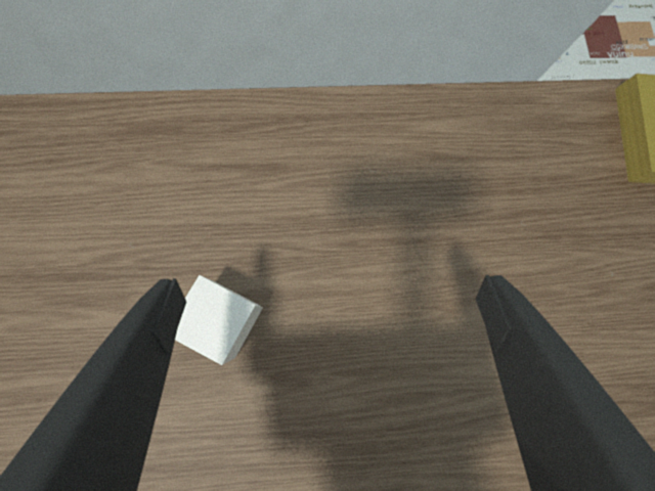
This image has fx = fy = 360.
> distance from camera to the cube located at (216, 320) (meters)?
~0.176 meters
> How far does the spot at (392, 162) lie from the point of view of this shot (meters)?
~0.234 meters
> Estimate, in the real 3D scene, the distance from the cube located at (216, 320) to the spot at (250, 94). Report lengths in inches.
~5.9 inches
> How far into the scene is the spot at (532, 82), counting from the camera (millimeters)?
~252 millimeters
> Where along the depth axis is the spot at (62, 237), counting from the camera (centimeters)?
~21.2 centimeters
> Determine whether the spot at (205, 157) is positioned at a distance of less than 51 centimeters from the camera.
yes
